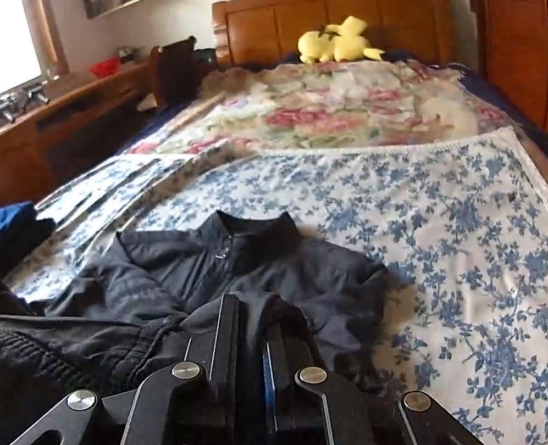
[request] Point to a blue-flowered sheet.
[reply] column 475, row 249
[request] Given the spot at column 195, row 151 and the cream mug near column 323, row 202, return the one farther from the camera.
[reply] Not in the image.
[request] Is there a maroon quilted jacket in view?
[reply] No.
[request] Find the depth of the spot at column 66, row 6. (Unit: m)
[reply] 1.624
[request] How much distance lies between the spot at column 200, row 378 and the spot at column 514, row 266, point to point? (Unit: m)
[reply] 0.519
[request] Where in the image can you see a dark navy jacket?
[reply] column 233, row 271
